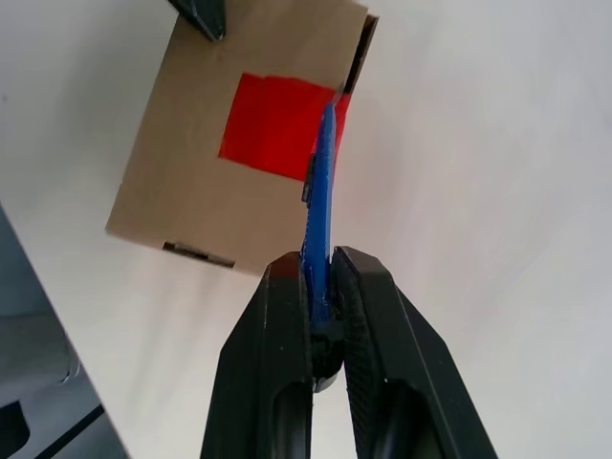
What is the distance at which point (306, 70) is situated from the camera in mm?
188

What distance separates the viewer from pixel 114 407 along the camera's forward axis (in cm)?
23.6

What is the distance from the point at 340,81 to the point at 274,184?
62 millimetres

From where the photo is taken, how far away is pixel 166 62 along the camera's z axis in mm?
177

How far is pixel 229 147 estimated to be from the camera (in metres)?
0.180

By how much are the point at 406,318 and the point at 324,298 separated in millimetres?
21

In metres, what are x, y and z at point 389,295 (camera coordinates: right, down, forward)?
(0.017, 0.012, 0.070)

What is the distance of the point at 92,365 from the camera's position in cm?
23.4

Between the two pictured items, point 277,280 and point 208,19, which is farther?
point 208,19

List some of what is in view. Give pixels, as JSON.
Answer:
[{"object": "red tape", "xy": [276, 125]}]

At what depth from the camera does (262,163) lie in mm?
182

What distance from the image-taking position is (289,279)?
7.4cm

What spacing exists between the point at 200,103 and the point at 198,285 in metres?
0.114

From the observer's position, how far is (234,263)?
18.0 cm

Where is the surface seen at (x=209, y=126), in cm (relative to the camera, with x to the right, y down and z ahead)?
(-4.3, -4.9, 18.1)

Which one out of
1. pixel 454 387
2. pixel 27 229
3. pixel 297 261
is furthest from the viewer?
pixel 27 229

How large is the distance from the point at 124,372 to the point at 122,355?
0.44 inches

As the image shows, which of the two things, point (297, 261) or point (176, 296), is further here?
point (176, 296)
